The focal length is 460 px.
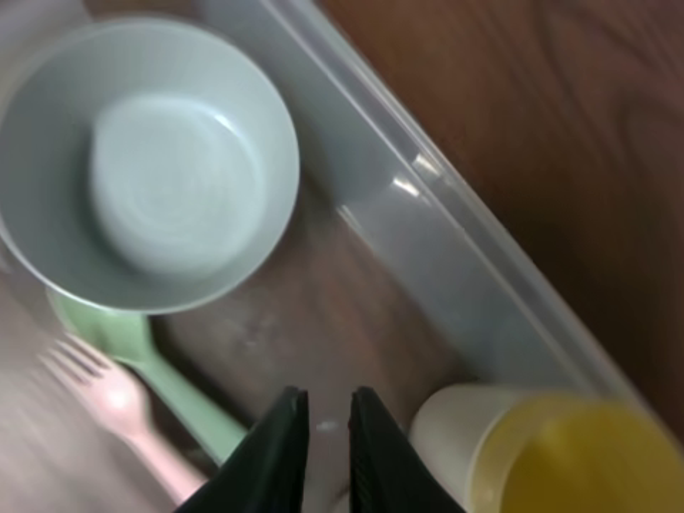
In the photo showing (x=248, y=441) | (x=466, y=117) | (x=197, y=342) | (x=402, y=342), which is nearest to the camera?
(x=248, y=441)

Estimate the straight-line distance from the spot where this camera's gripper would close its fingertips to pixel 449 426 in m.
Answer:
0.129

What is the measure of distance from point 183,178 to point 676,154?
0.313m

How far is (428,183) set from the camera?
0.568ft

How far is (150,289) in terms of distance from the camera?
0.201 meters

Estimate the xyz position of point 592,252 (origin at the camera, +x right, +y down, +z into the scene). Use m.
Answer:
(0.154, -0.002, 0.291)

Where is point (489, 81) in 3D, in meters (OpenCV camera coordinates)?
(0.091, -0.109, 0.290)

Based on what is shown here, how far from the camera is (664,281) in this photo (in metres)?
0.299

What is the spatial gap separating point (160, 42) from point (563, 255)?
0.248 m

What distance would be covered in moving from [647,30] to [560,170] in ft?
0.410

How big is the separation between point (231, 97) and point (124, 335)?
4.97 inches

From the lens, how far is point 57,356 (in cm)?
22.2

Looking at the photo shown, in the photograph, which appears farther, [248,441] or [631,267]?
[631,267]

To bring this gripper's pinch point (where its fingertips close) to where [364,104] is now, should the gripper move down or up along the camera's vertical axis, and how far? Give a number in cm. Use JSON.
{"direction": "up", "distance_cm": 9.1}

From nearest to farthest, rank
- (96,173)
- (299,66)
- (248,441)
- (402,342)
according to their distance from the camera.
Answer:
(248,441) < (299,66) < (96,173) < (402,342)

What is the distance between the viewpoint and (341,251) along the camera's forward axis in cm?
25.7

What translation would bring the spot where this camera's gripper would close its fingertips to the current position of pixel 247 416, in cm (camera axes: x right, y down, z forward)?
(-4.5, 4.8, 14.2)

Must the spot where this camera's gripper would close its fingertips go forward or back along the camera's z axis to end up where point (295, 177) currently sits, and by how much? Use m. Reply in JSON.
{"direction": "forward", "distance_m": 0.093}

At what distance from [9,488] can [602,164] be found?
375 millimetres

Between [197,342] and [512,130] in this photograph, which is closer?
[197,342]

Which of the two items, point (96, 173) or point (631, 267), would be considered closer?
point (96, 173)

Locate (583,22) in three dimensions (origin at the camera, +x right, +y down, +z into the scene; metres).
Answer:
(0.160, -0.155, 0.310)

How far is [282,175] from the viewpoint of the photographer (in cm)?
20.0

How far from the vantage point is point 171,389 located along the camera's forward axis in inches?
8.92

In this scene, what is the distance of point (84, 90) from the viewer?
7.70 inches

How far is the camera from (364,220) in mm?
253

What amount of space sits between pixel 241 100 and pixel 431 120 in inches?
4.86
